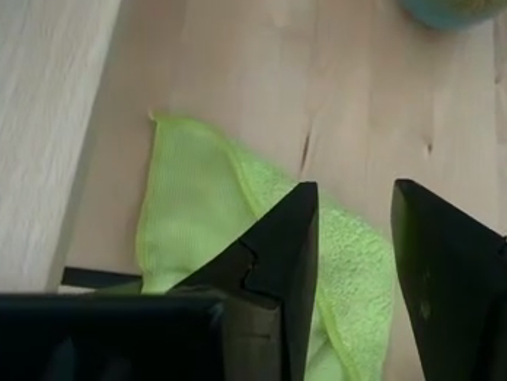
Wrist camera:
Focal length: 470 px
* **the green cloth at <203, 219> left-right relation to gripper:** Left.
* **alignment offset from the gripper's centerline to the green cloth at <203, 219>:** Left by 3.1 inches; down by 4.3 inches.
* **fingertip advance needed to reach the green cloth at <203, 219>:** 6.7 inches.
